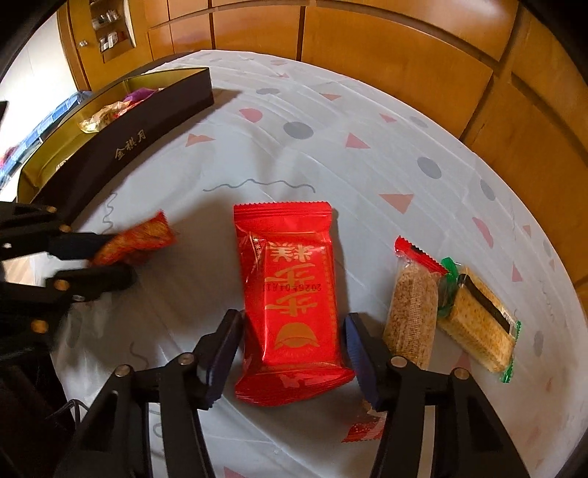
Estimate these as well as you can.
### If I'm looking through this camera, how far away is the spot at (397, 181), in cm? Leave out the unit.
17.9

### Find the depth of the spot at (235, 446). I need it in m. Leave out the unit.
0.088

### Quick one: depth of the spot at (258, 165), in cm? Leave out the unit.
17.3

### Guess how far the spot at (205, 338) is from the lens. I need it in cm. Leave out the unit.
8.9

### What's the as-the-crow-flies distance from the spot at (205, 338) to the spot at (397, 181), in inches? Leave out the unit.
7.4

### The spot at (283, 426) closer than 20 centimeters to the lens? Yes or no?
Yes

